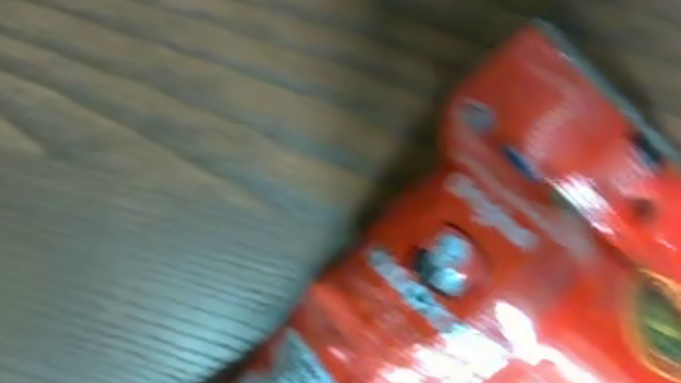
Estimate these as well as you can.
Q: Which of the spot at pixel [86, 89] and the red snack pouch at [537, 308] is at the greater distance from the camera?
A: the spot at pixel [86, 89]
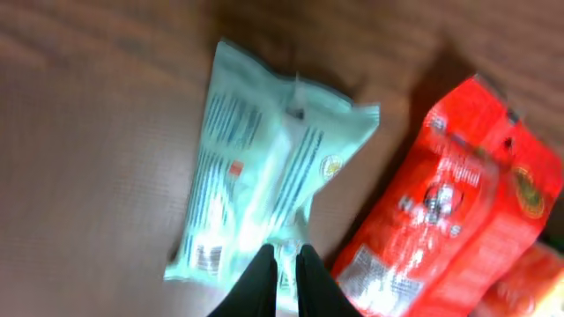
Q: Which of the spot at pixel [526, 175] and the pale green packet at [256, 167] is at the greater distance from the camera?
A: the spot at pixel [526, 175]
